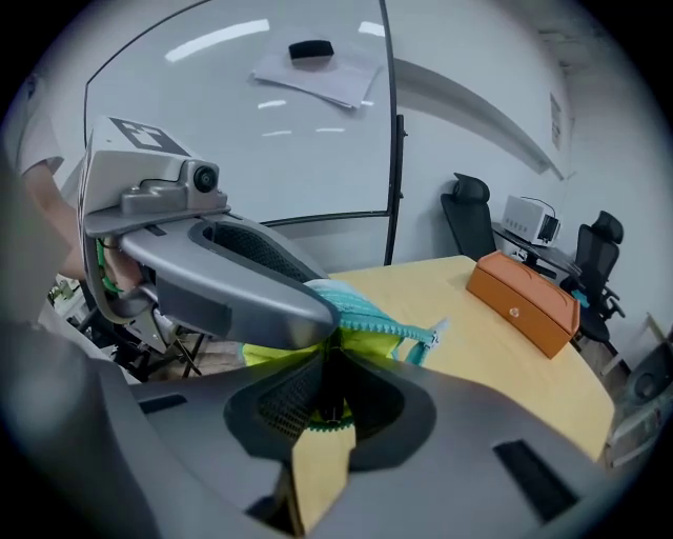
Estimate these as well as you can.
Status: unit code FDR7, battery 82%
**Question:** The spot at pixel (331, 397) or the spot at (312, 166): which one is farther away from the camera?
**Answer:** The spot at (312, 166)

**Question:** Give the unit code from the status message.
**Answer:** FDR7

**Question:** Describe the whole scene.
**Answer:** Grey gripper jaws fill the foreground, holding a teal and yellow-green item with a zipper over a light wooden table. A box sits further along the table, and a large whiteboard with papers on it stands behind. Black office chairs and a white device are in the background on the right, and part of a person is visible on the left.

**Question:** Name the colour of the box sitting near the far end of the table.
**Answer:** Orange-brown

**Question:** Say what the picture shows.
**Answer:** A wide-angle view of grey gripper jaws grasping a colourful zippered item at a wooden table in an office-like room.

